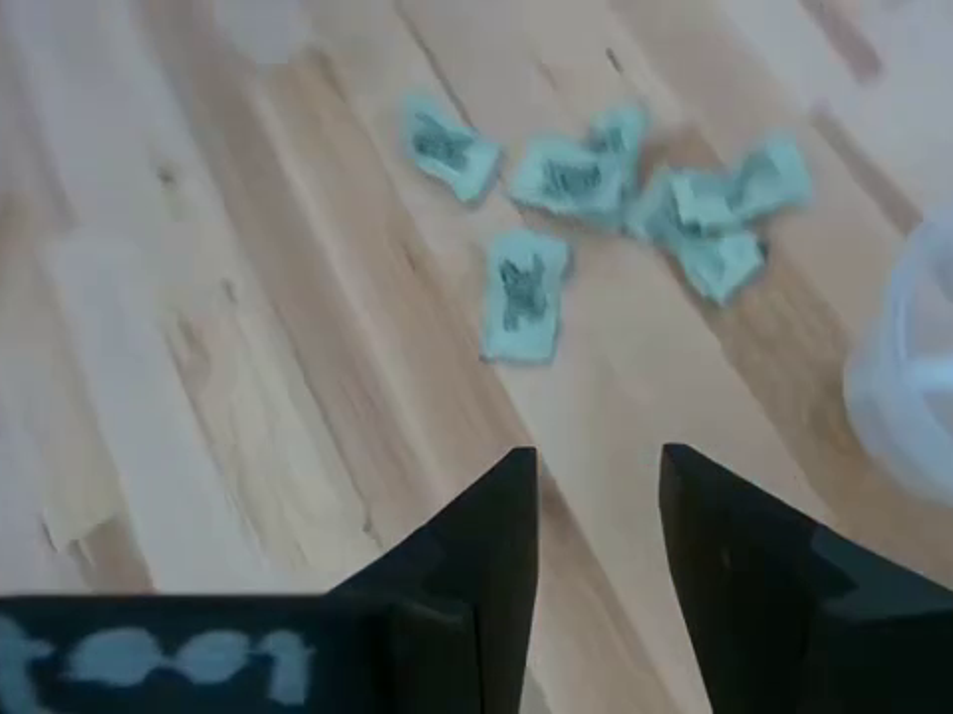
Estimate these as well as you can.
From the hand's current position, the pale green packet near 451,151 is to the left.
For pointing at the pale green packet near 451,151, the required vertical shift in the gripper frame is up.
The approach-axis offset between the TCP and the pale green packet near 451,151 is 22.7 centimeters.
